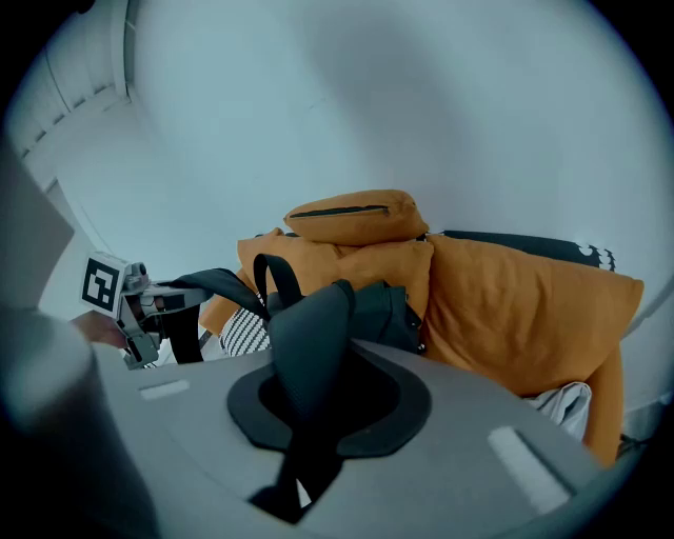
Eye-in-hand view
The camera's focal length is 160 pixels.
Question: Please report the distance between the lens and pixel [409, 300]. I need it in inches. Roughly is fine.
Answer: About 11 inches

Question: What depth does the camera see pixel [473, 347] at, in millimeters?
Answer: About 238 millimeters

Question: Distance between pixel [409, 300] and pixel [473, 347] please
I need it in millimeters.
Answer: About 175 millimeters

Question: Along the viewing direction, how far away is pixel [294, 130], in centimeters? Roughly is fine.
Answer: About 34 centimeters

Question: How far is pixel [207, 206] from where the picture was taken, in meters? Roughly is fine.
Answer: About 1.09 meters

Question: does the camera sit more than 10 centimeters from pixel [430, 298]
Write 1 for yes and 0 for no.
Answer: 1

